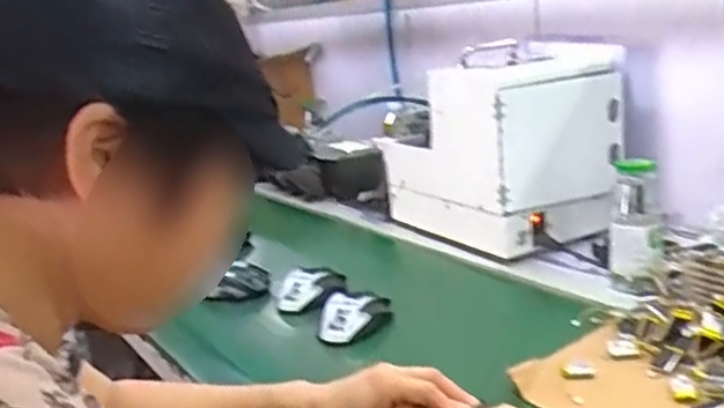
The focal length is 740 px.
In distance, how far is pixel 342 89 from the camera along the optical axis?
1803 millimetres

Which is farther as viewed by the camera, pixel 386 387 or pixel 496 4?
pixel 496 4

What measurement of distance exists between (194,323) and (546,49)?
0.66m

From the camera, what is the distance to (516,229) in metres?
1.04

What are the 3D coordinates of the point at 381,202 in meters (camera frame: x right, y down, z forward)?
(0.033, -0.002, 1.304)

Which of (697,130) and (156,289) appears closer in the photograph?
(156,289)

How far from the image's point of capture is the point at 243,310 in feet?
3.45

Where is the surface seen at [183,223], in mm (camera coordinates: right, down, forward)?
(-106, 12, 443)

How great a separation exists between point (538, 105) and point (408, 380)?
1.622 feet

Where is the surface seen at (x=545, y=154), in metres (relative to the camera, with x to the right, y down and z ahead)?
(0.252, -0.068, 1.024)

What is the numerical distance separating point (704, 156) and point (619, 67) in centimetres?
24.8

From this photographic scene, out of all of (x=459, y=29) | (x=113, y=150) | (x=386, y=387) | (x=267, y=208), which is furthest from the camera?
(x=267, y=208)

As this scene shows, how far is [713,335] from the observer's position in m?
0.74

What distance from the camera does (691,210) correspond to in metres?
1.21

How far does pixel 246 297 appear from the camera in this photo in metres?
1.05

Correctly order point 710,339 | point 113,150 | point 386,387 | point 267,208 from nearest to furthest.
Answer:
point 113,150
point 386,387
point 710,339
point 267,208

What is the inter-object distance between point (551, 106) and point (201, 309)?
1.792ft

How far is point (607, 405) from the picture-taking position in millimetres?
695

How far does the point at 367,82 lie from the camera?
1.80m

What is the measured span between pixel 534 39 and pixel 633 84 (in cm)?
19.5

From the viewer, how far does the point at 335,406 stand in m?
0.64

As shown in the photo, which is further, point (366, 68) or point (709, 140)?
point (366, 68)

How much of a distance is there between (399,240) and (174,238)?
874 millimetres
